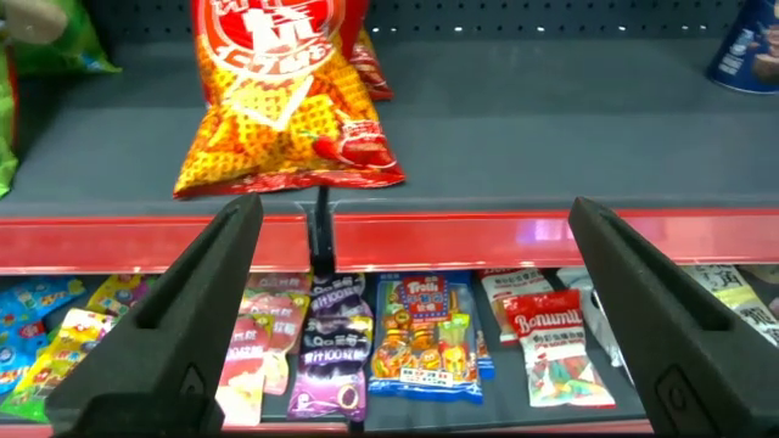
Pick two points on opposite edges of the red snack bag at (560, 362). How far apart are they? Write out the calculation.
Actual size ≈ 14.0 cm
Edges: (542, 294), (572, 404)
Apparent size = √((572 - 542)² + (404 - 294)²) = 114 px
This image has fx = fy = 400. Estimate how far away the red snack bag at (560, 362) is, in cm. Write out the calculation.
Distance from the camera = focal length × actual size / apparent size = 400 × 14.0 / 114 = 49.1 cm
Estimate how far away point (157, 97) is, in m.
0.31
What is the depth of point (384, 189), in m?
0.23
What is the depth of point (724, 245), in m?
0.23
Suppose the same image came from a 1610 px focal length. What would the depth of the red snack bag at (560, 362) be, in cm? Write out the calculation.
Distance from the camera = focal length × actual size / apparent size = 1610 × 14.0 / 114 = 197.7 cm
